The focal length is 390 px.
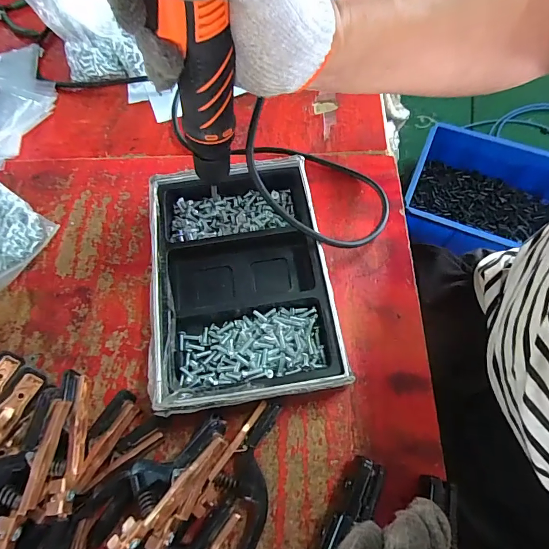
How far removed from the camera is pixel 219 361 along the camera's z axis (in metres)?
0.33

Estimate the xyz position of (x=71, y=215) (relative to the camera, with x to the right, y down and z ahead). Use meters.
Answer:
(-0.218, -0.063, 0.416)

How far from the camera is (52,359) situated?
0.35 metres

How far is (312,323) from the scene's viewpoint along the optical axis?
0.34 m

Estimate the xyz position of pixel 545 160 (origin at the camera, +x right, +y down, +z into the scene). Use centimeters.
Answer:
(80.7, -33.9, 115.4)

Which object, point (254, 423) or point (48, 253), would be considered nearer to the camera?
point (254, 423)

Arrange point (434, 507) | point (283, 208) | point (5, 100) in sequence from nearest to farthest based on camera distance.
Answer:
point (434, 507) < point (283, 208) < point (5, 100)

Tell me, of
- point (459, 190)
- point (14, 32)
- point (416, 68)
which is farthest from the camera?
point (459, 190)

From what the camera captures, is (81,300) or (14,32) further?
(14,32)

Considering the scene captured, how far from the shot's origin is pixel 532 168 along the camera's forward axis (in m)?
1.19

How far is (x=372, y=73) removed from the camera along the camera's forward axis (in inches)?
11.09

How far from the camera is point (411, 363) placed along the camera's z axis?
344 mm

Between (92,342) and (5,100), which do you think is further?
(5,100)

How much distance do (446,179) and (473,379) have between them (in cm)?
103.0

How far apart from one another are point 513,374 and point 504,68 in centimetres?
24.5

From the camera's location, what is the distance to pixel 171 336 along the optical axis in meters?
0.32

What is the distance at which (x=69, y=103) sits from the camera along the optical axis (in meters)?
0.49

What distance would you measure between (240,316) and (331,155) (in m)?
0.22

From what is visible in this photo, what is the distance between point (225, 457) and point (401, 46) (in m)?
0.33

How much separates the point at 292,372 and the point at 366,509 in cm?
10.9

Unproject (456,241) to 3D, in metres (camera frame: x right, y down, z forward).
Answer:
(0.519, -0.094, 1.103)

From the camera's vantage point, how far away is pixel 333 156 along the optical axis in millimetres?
440

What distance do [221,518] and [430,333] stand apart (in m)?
0.28
